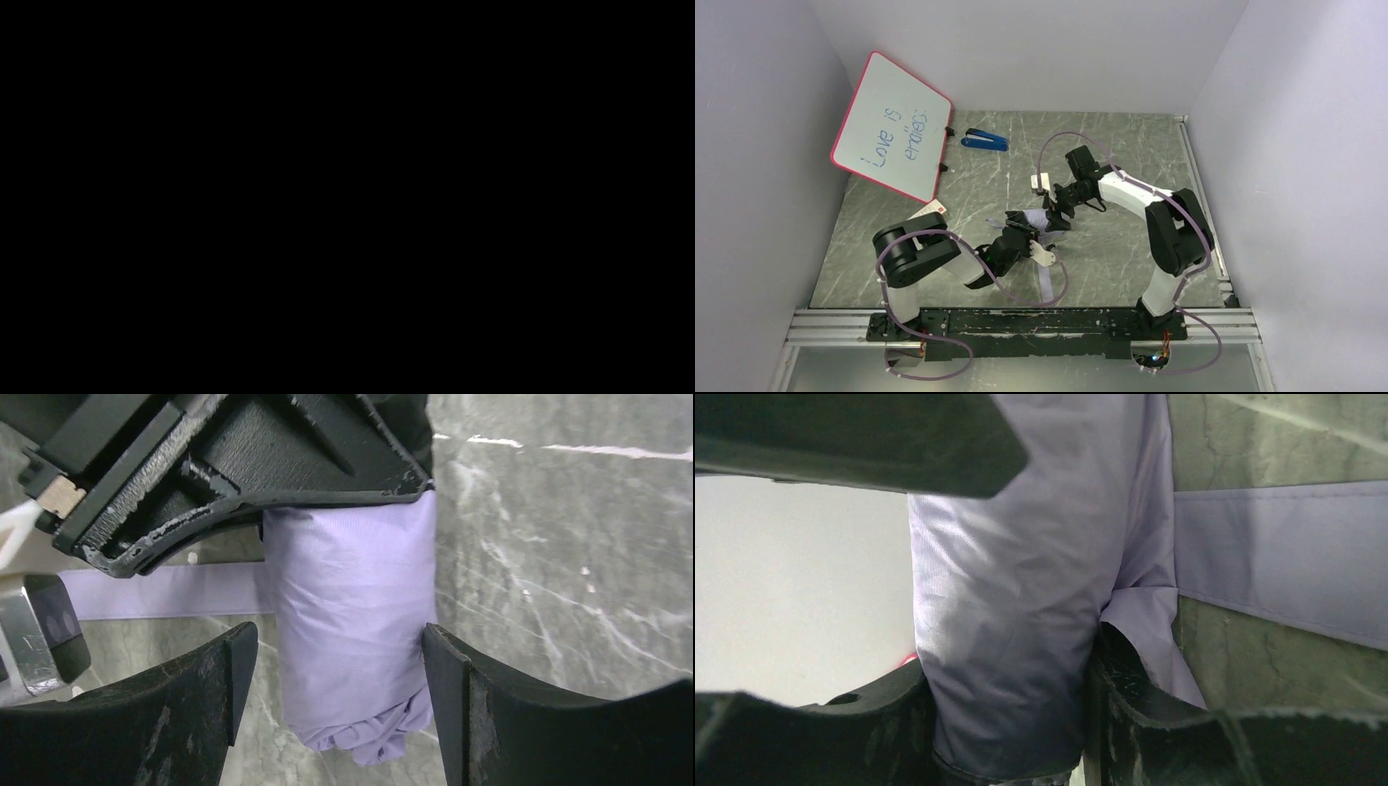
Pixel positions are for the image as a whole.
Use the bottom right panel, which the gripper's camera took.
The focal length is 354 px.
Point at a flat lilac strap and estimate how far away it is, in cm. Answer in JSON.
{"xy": [1279, 557], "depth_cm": 8.0}
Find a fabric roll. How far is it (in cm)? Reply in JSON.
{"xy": [1010, 623], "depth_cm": 8.8}
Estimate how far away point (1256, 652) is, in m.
0.087
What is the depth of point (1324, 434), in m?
0.069
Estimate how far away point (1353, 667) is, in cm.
7.0
